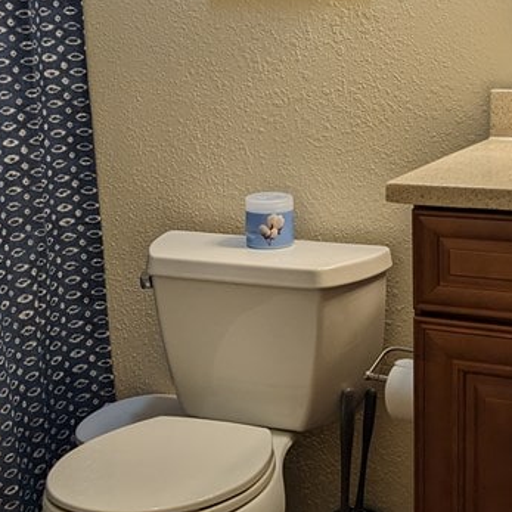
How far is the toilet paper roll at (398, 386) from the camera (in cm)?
184.8
